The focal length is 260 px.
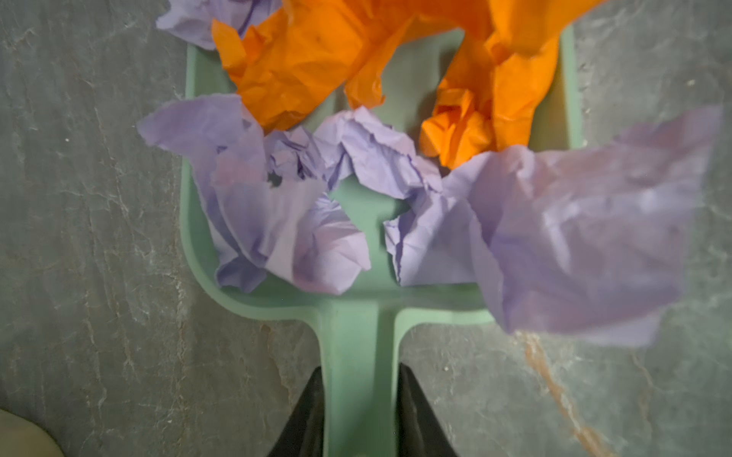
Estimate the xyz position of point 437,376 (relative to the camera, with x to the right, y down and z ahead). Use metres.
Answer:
(0.033, 0.061, 0.115)

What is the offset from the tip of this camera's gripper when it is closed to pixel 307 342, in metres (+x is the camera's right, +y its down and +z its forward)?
(-0.026, -0.001, 0.030)

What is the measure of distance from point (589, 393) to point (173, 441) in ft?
0.679

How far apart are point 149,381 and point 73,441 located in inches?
2.73

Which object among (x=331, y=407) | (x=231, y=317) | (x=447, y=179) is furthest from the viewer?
(x=231, y=317)

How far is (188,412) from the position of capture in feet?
0.453

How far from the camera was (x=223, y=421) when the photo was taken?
0.442 feet

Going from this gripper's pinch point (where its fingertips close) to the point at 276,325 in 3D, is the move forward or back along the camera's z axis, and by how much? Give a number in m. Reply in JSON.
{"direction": "forward", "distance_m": 0.032}

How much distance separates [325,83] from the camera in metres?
0.095

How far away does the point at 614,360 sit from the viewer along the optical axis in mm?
103

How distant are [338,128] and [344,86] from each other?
0.071 feet

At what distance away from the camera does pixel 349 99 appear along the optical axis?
0.319ft

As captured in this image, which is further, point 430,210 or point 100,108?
point 100,108

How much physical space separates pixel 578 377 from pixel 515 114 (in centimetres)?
10.3

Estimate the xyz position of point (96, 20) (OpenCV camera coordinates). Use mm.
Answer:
(-138, -102, 132)

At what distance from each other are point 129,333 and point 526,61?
0.706 ft

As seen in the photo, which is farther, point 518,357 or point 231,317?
point 231,317

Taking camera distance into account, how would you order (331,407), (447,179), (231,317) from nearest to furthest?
(331,407) → (447,179) → (231,317)

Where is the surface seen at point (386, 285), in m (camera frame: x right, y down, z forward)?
(0.009, 0.021, 0.108)

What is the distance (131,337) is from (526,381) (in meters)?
0.200

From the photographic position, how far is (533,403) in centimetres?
10.9

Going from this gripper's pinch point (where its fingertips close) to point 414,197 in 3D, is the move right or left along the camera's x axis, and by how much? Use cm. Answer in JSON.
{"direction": "right", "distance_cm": 2.1}

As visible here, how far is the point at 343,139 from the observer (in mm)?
92

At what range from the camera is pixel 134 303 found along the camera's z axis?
0.457 ft

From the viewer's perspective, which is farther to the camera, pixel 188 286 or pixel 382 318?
pixel 188 286

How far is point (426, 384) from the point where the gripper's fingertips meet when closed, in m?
0.039

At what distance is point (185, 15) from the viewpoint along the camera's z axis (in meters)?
0.101
